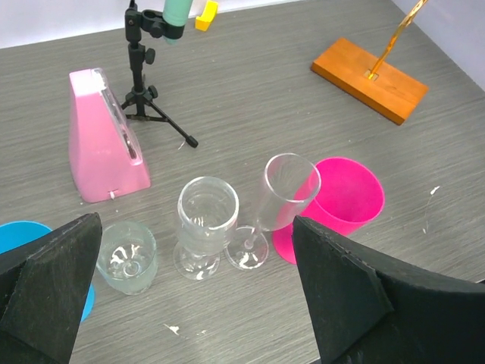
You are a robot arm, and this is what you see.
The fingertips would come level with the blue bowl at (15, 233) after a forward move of 85 millimetres.
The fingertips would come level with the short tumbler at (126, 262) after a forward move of 101 millimetres.
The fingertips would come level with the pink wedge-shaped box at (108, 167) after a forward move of 222 millimetres.
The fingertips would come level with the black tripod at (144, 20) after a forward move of 336 millimetres.
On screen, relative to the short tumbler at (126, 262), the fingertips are higher.
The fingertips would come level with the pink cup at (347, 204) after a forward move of 156 millimetres.
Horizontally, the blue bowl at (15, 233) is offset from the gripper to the left.
